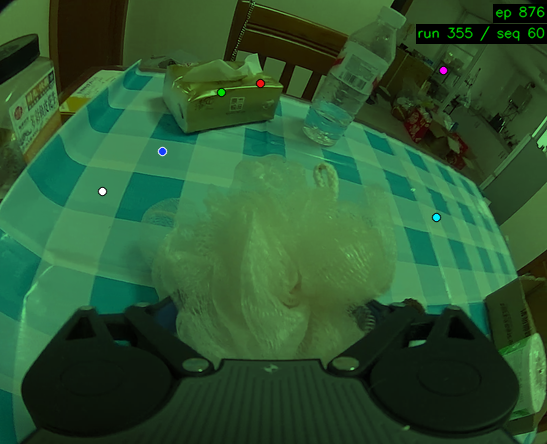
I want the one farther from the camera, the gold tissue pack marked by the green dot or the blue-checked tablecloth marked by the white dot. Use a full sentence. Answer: Of the gold tissue pack marked by the green dot and the blue-checked tablecloth marked by the white dot, the one sitting further away is the gold tissue pack.
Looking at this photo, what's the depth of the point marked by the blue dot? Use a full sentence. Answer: The point marked by the blue dot is at a depth of 0.253 metres.
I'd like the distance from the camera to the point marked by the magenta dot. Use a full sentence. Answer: From the viewpoint of this photo, the point marked by the magenta dot is 2.724 metres away.
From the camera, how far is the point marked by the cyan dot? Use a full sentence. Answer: The camera depth at the point marked by the cyan dot is 0.367 metres.
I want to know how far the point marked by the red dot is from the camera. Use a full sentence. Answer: Looking through the camera, the point marked by the red dot is about 0.288 metres away.
